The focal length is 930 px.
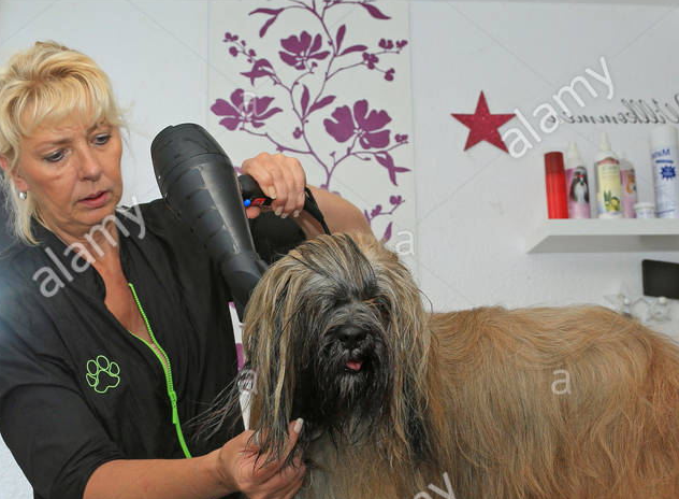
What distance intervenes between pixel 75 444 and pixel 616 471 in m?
0.99

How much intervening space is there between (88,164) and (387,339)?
986 mm

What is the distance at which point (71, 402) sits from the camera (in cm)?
184

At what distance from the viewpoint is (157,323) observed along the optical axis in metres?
2.10

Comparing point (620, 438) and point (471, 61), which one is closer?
point (620, 438)

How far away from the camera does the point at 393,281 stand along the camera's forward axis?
1469mm

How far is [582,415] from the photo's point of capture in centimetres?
152

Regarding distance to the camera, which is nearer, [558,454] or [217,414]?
[558,454]

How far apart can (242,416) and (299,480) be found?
67 cm

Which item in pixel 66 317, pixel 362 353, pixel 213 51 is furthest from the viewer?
pixel 213 51

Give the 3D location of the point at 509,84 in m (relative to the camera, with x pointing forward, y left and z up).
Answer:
(4.21, -0.73, 0.72)

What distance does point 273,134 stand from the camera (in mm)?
3901

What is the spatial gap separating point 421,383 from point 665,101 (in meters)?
3.29

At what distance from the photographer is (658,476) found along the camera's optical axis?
1.53 metres

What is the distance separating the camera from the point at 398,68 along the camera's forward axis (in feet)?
13.4

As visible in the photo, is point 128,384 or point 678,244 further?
point 678,244

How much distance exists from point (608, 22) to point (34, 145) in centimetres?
309

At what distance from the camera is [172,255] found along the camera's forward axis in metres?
2.21

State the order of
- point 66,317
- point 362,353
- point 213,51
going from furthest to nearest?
point 213,51 > point 66,317 > point 362,353

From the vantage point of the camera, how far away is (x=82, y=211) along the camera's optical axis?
2121mm

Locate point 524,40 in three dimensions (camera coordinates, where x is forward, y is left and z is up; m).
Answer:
(4.28, -0.80, 0.92)

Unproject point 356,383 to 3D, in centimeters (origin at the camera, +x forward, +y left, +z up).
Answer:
(142, -2, -21)

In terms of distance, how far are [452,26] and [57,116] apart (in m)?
2.52
